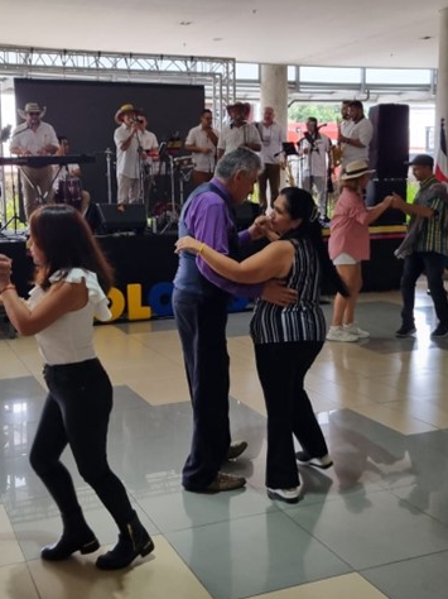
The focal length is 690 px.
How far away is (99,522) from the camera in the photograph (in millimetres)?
2891

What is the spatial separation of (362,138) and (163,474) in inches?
282

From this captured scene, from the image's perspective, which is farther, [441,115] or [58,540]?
[441,115]

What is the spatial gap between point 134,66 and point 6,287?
1121 centimetres

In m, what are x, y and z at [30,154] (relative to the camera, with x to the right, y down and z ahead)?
(-2.43, -1.82, 8.52)

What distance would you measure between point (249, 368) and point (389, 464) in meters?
1.86

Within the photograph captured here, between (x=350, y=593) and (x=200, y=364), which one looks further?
(x=200, y=364)

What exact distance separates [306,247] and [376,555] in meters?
1.22

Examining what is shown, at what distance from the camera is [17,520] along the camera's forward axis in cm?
292

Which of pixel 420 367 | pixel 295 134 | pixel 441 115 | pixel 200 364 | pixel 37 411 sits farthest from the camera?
pixel 295 134

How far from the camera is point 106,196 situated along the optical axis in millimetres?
12152

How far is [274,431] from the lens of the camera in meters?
3.09

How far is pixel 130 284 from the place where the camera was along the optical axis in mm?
7105

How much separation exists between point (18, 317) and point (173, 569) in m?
1.10

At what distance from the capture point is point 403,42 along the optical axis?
1209cm

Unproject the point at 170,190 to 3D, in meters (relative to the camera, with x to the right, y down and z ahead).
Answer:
(-0.80, -1.65, 10.37)

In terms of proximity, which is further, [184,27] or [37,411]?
[184,27]

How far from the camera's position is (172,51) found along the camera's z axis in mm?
12293

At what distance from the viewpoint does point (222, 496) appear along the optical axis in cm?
316

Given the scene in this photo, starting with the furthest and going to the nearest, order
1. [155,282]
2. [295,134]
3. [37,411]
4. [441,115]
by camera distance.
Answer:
1. [295,134]
2. [441,115]
3. [155,282]
4. [37,411]

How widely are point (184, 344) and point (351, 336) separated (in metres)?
3.28

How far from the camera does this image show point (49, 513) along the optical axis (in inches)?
117

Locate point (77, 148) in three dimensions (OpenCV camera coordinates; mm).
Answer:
(-2526, -2603, 11724)
